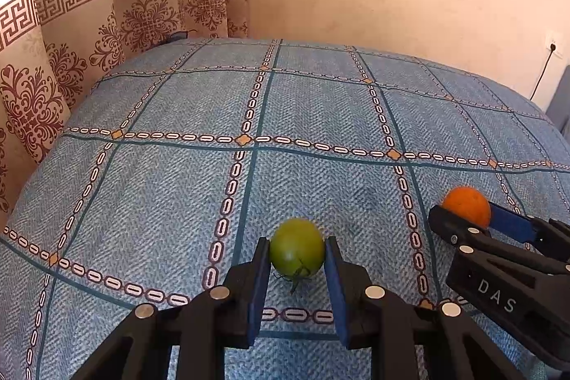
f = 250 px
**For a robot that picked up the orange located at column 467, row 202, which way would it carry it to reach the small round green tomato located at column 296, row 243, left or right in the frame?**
left

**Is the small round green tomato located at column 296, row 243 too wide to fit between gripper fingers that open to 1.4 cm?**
yes

